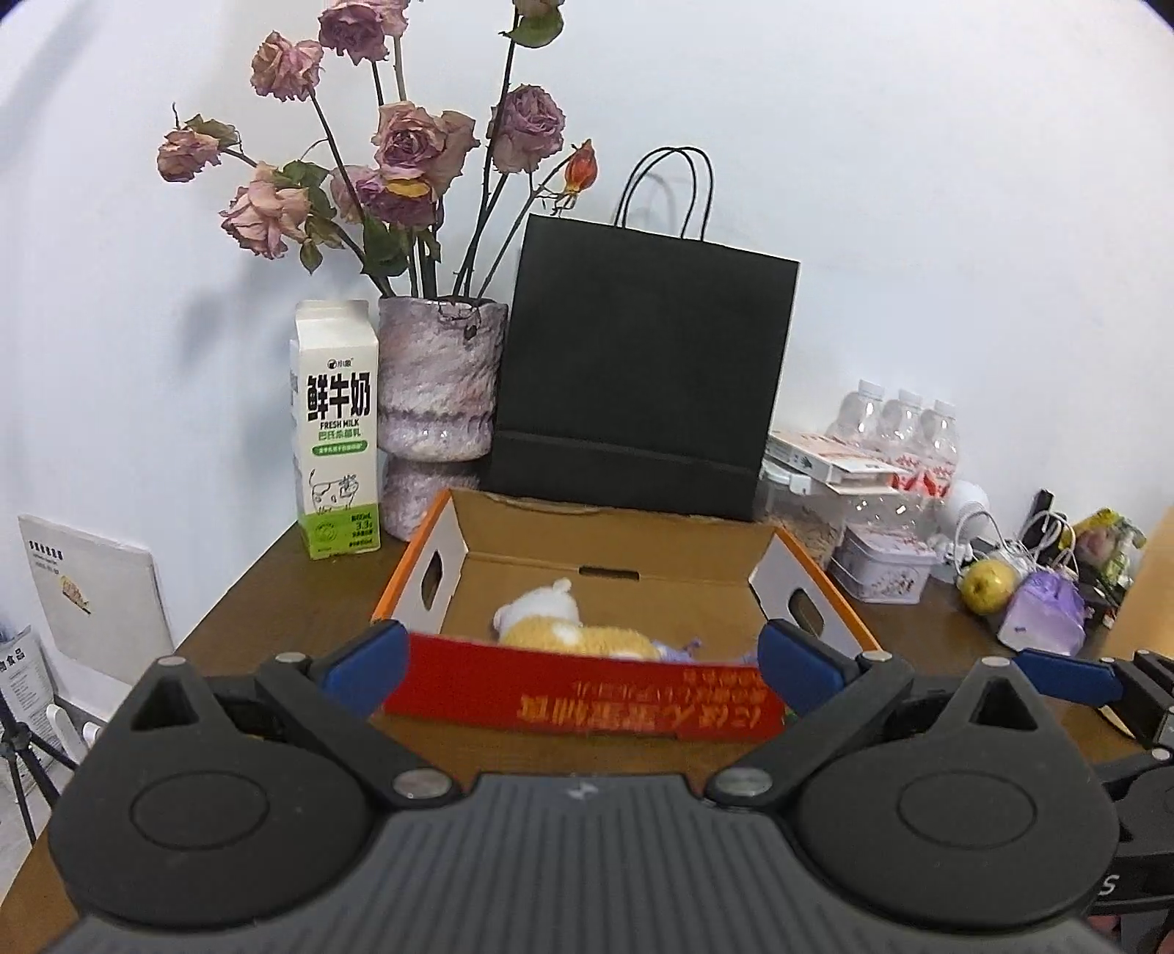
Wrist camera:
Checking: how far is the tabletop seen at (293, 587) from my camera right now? 415 mm
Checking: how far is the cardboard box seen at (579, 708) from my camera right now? 305 mm
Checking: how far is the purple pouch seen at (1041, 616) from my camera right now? 422 mm
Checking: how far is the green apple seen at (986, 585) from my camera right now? 499 mm
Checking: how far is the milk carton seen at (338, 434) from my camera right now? 439 mm
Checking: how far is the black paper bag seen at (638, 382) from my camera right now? 481 mm
